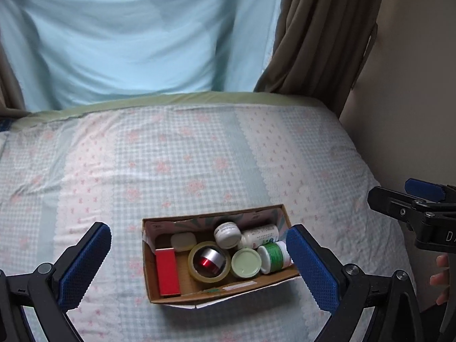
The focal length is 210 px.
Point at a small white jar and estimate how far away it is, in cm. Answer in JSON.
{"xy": [227, 234], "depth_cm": 41.5}
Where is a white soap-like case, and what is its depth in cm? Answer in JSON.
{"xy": [183, 240], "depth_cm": 46.5}
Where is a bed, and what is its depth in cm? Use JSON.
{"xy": [165, 168], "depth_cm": 59.7}
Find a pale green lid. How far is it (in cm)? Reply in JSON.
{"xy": [246, 262], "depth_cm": 42.2}
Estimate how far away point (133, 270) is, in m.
0.427
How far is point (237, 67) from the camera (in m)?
0.980
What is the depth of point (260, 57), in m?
0.937
